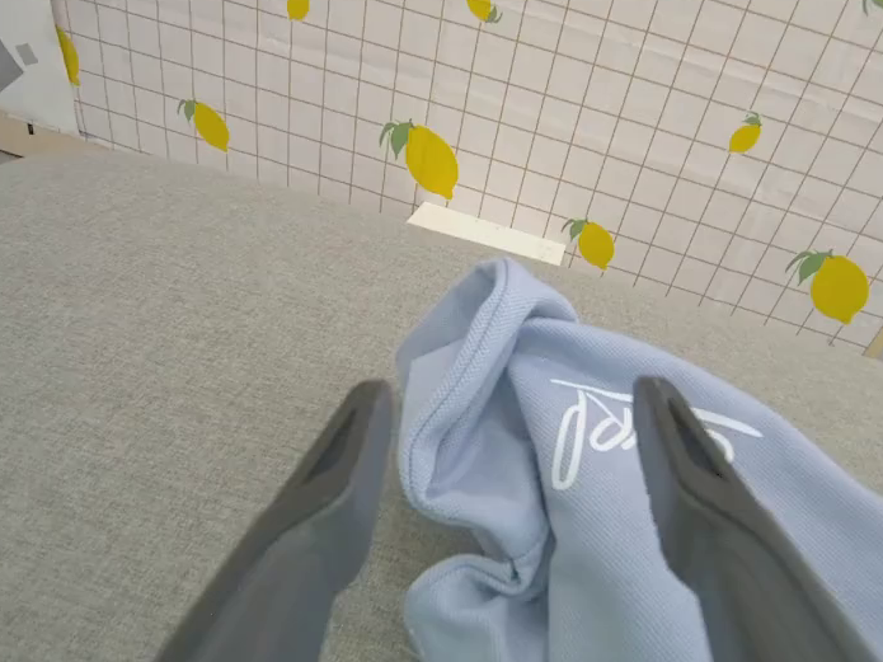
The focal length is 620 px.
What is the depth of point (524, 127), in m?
0.82
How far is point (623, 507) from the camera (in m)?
0.15
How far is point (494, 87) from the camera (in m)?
0.80
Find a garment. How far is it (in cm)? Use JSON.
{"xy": [555, 627], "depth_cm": 14.5}
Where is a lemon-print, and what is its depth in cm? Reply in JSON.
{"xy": [431, 159], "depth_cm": 87.0}
